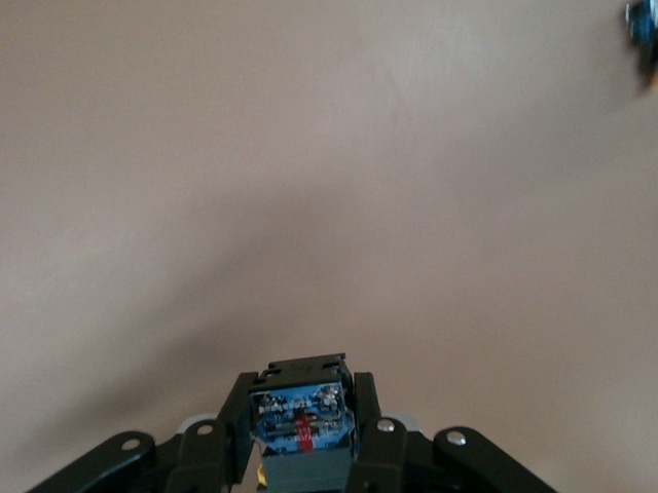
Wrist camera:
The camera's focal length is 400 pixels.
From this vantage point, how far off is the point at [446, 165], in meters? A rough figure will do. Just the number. 0.37
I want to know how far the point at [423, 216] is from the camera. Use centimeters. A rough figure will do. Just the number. 38
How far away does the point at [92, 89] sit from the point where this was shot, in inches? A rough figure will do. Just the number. 13
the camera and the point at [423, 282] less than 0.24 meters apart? no
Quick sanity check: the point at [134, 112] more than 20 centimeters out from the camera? yes
